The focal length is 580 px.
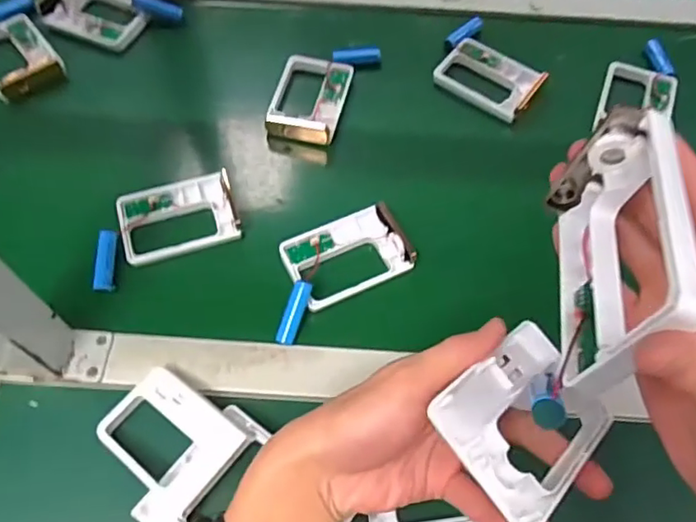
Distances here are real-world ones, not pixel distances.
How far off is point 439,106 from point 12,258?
424 millimetres

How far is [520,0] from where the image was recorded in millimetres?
672

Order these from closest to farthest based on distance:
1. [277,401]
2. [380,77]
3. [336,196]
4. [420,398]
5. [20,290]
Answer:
[420,398], [20,290], [277,401], [336,196], [380,77]

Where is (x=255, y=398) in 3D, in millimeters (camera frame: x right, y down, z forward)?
(-68, 102, 430)

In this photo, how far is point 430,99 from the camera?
0.60 metres

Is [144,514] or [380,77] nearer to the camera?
[144,514]

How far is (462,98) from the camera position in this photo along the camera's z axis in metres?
0.59

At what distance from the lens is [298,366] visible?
44.4cm

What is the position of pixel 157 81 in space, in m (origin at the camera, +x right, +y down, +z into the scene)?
(-0.203, -0.192, 0.617)

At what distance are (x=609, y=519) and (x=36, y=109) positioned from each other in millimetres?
617

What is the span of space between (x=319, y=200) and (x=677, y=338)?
40.3cm

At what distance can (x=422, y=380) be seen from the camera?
0.885 ft

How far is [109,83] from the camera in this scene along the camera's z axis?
60.3 cm

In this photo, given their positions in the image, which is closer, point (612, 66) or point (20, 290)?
point (20, 290)

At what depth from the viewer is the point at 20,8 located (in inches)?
23.98

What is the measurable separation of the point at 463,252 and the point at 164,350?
27.6 centimetres

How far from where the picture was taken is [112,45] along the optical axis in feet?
2.00

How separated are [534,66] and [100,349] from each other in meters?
0.50

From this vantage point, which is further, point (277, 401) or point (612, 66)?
point (612, 66)

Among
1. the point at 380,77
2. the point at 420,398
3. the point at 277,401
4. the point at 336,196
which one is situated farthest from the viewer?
the point at 380,77

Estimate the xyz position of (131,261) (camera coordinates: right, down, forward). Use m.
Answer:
(-0.179, 0.000, 0.478)

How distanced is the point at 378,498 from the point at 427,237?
296 mm

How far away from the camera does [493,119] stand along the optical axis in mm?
582
